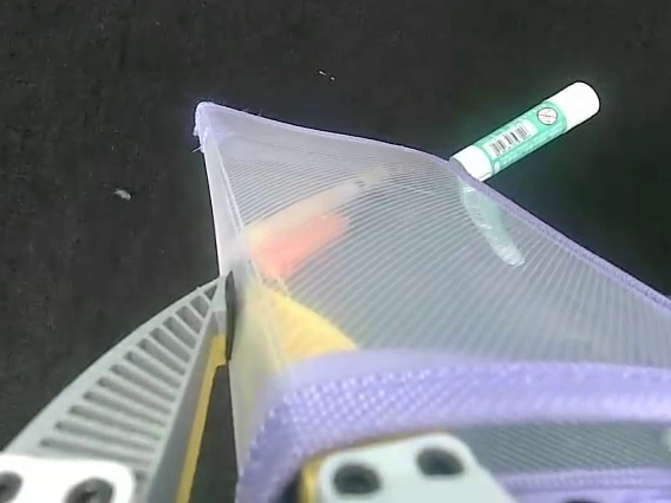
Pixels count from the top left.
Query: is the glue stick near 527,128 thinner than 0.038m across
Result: yes
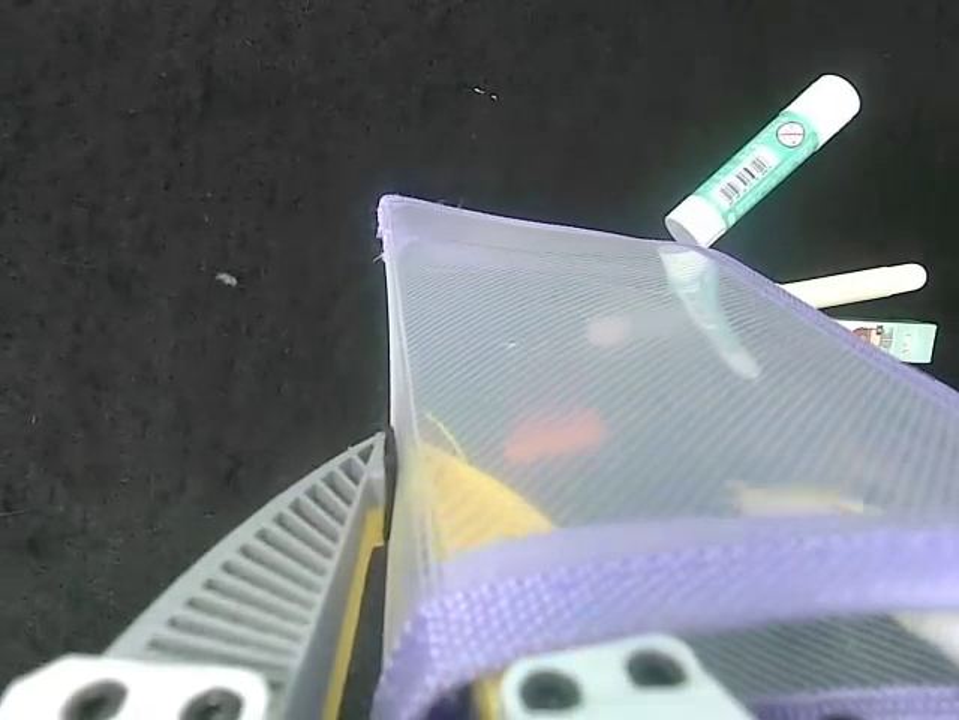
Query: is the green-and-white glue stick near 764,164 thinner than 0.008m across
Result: no
